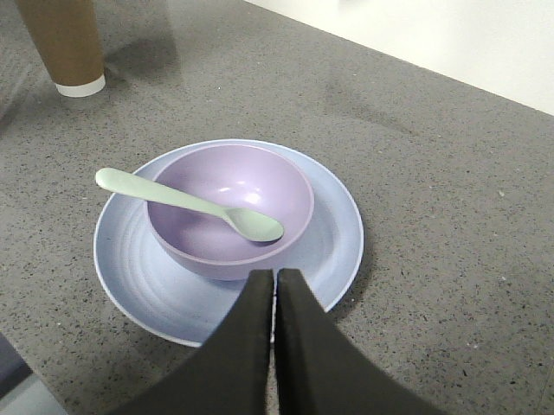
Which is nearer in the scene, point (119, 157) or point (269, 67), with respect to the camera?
point (119, 157)

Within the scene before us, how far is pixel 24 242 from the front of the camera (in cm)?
39.0

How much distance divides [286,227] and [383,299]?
0.331ft

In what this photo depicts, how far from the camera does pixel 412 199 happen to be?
444mm

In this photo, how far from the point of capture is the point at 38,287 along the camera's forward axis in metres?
0.358

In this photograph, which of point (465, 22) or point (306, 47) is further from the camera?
point (306, 47)

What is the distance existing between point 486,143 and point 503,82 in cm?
12.1

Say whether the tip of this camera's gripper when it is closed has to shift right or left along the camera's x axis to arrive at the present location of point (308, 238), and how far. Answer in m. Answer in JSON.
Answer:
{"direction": "right", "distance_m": 0.028}

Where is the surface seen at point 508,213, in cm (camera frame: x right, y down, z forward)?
(23.0, 1.5, 43.6)

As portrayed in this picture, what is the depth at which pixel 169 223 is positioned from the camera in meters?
0.368

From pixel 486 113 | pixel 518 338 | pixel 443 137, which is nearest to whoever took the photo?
pixel 518 338

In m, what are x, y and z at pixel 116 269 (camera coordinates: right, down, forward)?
(-0.129, 0.057, 0.347)

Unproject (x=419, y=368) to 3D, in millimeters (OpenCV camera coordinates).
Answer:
(104, 125, 319)

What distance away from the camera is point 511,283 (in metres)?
0.376

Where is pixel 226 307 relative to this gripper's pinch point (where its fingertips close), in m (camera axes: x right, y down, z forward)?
(-0.040, 0.056, 0.216)

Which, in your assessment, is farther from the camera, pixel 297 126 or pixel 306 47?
pixel 306 47

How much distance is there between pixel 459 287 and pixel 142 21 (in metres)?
0.628

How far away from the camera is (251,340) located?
8.1cm

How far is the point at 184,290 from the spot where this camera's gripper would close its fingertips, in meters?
0.246

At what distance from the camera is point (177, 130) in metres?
0.513

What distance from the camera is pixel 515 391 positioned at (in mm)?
311

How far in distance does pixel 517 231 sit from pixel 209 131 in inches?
13.51

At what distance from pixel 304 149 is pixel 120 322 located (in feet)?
0.876

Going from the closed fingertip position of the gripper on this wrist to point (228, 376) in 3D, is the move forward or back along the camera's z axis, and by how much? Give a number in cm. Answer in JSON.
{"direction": "back", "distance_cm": 5.1}

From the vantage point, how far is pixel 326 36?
0.698 metres

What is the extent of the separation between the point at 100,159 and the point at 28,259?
0.136 m

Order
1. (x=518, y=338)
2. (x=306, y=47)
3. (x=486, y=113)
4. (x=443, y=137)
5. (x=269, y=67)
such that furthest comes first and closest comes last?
(x=306, y=47)
(x=269, y=67)
(x=486, y=113)
(x=443, y=137)
(x=518, y=338)
